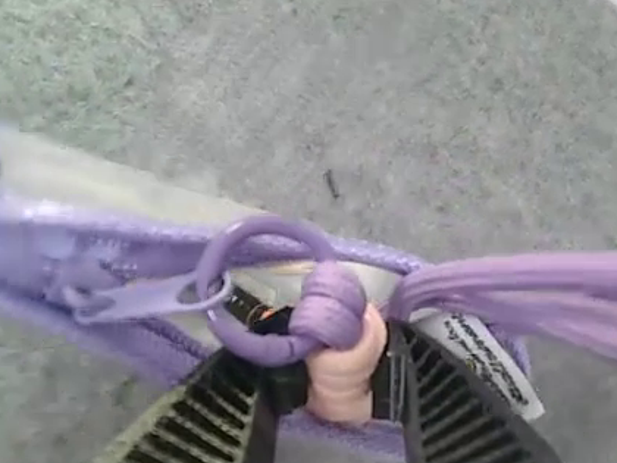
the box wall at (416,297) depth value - no box wall in this image
the point at (194,381) distance from viewpoint - 10.6 centimeters
pouch position in the image - (91,181)
